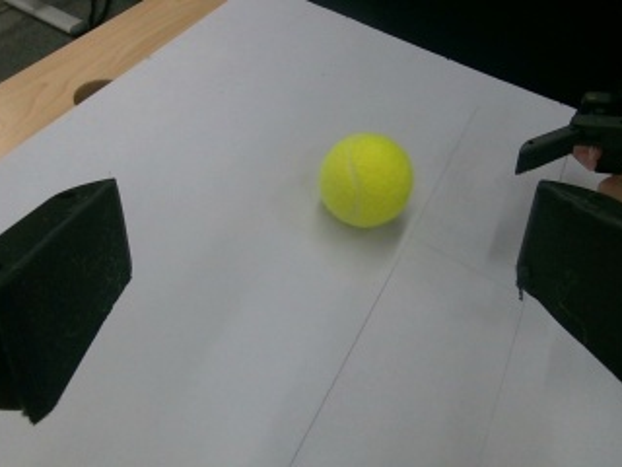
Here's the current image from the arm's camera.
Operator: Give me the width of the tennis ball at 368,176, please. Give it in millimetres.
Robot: 64 mm.
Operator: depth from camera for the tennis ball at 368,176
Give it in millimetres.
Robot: 275 mm.
